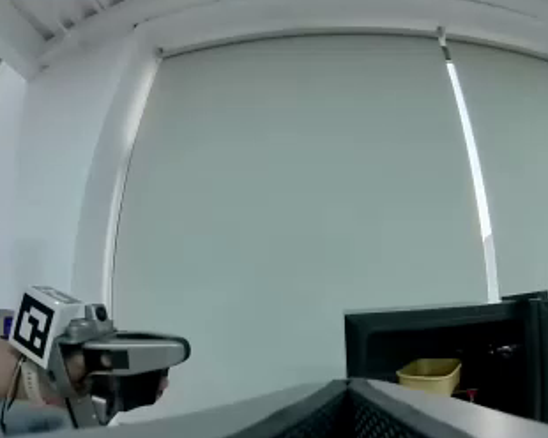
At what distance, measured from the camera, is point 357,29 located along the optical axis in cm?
140.6

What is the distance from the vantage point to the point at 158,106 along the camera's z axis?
1.558 metres

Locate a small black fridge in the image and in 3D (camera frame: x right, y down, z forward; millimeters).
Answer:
[469, 339], at (452, 286, 476)

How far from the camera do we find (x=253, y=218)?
118.2 centimetres

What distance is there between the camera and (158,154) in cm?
143.4

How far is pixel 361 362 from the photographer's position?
1.291 ft

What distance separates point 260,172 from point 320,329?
28.85 inches

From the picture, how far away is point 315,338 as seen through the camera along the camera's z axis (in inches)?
37.94

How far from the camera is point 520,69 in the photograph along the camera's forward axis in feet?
3.679

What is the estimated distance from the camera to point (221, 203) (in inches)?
48.89

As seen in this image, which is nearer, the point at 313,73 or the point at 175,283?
the point at 175,283

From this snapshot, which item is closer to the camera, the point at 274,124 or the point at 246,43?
the point at 274,124

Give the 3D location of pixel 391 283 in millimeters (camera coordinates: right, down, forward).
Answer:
(454, 251, 952)

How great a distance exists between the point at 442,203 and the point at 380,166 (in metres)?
0.322

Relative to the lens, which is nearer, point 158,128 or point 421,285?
point 421,285

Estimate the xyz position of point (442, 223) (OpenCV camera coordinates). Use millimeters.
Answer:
(699, 3, 971)

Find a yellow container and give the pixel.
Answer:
(426,378)

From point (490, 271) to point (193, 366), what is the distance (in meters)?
1.335

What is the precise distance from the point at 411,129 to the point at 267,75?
82.2 cm
